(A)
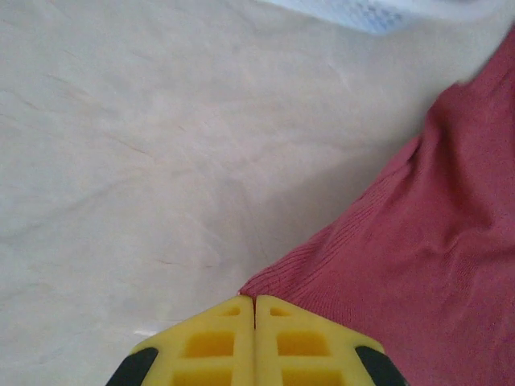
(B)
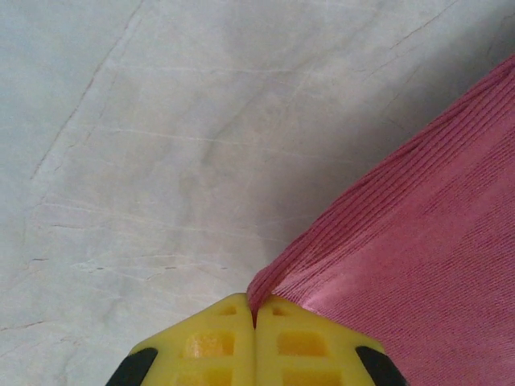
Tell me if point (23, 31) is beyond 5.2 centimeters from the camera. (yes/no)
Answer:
yes
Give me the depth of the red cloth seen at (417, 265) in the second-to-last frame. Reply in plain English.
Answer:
The camera is 29.4 centimeters from the red cloth seen at (417, 265) in the second-to-last frame.
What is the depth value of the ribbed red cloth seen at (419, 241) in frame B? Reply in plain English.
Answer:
Roughly 11.9 centimeters from the viewpoint.
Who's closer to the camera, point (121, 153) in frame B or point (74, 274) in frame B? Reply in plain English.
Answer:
I'd say point (121, 153) in frame B.
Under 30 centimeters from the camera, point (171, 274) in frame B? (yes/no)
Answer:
yes
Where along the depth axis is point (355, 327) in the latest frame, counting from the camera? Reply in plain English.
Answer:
13.7 centimeters, roughly.
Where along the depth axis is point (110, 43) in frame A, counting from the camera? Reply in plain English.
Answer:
Maybe 28.2 centimeters.
